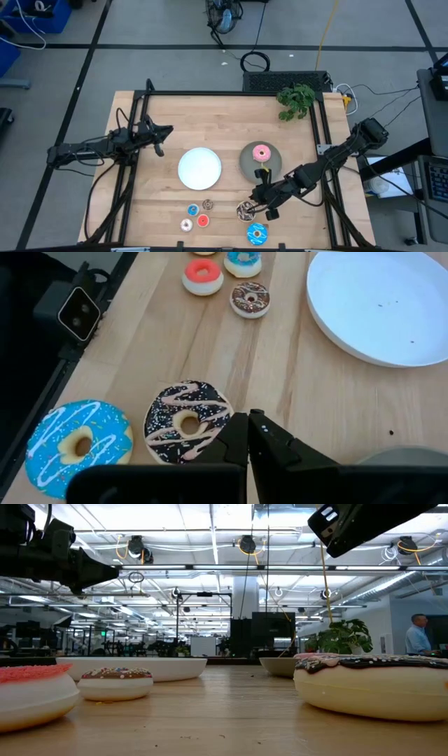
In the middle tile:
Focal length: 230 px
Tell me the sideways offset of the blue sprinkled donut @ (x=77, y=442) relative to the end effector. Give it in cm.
That's 13.9 cm left.
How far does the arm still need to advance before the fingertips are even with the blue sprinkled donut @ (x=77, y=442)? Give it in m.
0.067 m ahead.
